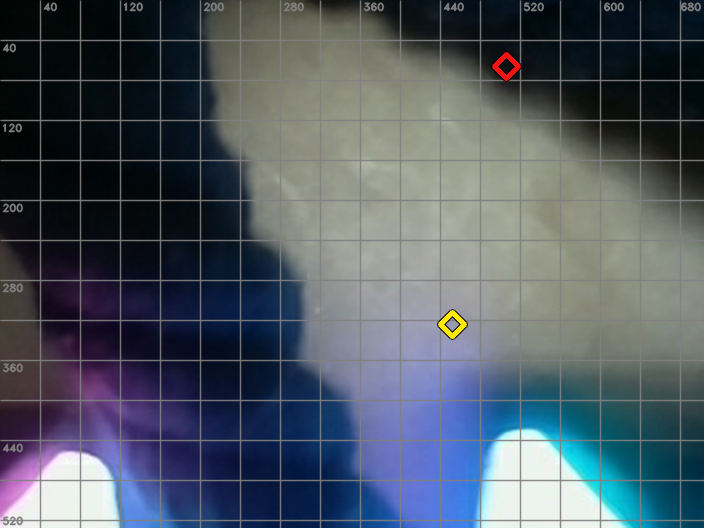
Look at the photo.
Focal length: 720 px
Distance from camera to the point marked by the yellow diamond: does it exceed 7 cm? Yes
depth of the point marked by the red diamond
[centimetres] 9.5
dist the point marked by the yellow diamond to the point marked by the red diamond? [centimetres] 3.4
